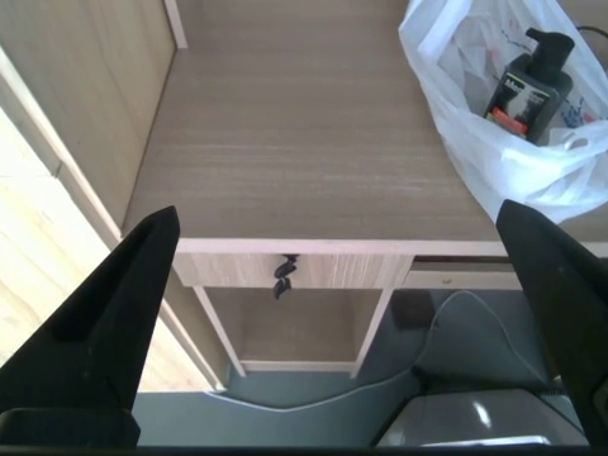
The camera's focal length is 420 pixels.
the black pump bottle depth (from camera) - 427 mm.
